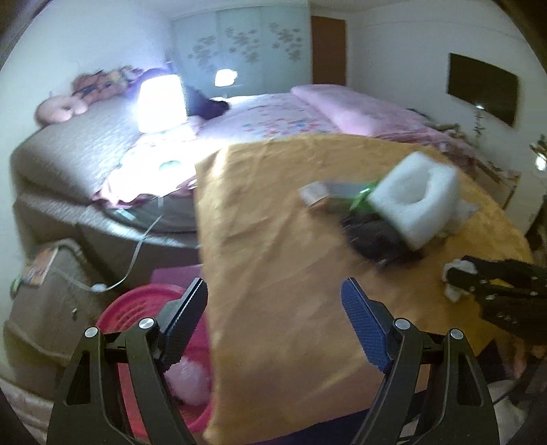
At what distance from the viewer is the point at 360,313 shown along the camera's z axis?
0.287 ft

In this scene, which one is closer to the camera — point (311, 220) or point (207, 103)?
point (311, 220)

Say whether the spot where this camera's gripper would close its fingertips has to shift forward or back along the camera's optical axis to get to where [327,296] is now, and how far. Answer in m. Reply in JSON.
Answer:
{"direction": "forward", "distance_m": 0.043}

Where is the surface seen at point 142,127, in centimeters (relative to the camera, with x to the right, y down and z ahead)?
(-44.0, -33.7, 55.1)

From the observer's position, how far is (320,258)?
0.20 metres

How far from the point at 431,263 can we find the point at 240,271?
0.700ft

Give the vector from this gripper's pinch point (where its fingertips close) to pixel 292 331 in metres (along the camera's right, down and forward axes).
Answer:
(0.016, 0.047, 0.021)

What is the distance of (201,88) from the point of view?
8.938 feet

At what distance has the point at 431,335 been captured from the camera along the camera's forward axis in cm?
6.3

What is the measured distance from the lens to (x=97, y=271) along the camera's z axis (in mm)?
637

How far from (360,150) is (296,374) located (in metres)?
0.43

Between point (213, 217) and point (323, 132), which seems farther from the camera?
point (323, 132)

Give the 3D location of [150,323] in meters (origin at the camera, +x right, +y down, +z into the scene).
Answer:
(-0.049, 0.038, 0.068)

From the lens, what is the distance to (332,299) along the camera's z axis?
6.75 inches

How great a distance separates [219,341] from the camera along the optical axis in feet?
0.48

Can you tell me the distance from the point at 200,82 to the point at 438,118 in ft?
11.25

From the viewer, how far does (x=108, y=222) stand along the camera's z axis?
0.60 metres

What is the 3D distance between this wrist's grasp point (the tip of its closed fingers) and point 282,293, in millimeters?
53

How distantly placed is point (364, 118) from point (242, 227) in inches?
30.97

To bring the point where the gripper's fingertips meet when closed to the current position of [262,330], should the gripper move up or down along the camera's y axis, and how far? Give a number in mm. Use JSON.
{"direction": "down", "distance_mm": 46}

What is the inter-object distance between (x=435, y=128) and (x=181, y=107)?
1174 mm

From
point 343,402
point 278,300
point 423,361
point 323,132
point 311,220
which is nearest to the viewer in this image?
point 423,361

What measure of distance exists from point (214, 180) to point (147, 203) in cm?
44.5

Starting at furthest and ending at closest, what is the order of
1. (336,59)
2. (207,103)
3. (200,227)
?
(336,59)
(207,103)
(200,227)

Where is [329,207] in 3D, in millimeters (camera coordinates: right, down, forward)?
(67, -24, 246)

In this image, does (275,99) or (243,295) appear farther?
(275,99)

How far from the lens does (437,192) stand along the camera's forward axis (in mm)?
137
